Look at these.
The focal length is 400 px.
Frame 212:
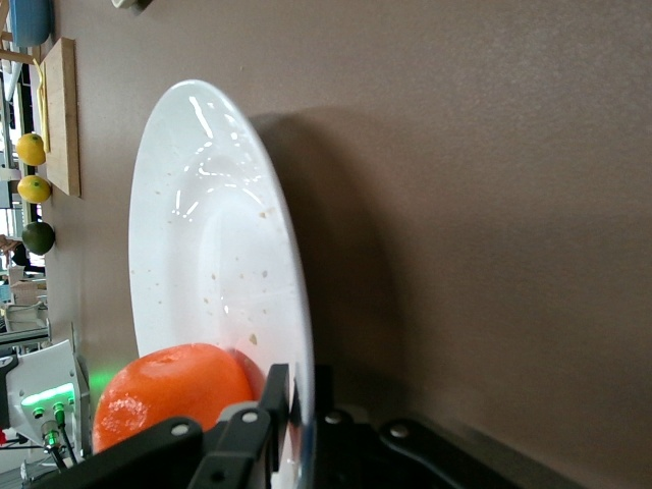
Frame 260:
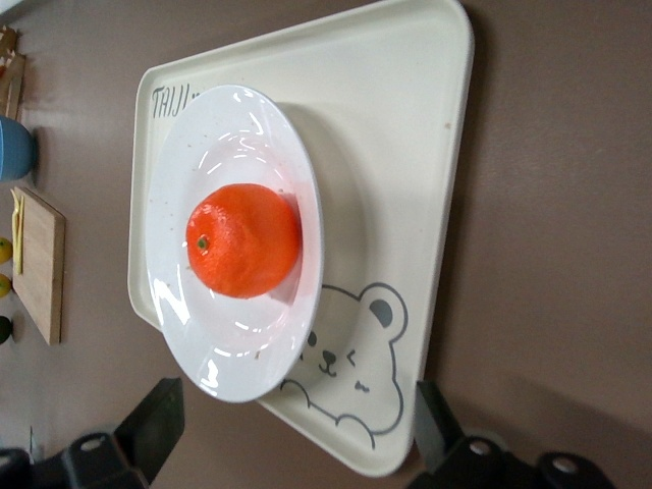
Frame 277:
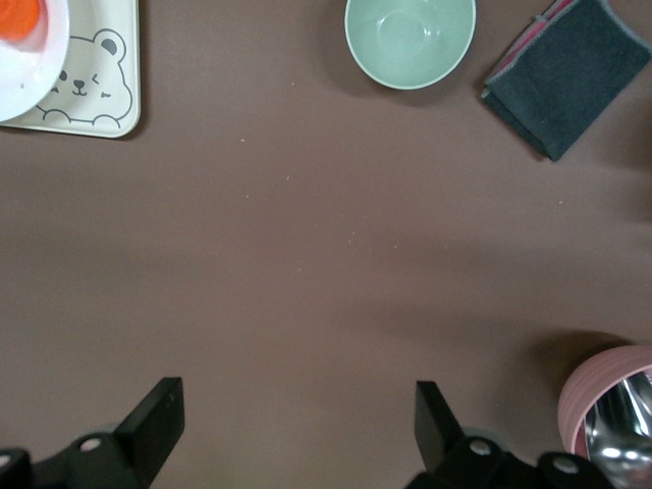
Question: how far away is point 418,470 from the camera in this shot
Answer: roughly 0.556 meters

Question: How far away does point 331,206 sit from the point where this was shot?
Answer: roughly 0.463 meters

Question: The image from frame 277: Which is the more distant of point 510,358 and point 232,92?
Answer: point 510,358

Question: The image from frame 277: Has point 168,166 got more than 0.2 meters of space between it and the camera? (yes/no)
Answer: yes

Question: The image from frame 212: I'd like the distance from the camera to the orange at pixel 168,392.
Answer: roughly 0.170 meters

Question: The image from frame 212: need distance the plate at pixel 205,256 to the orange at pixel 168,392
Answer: roughly 0.094 meters

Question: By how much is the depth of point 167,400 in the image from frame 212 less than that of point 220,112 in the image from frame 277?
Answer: 0.272 meters

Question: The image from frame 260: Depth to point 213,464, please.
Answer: roughly 0.361 meters

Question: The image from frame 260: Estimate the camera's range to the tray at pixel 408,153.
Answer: roughly 0.211 meters

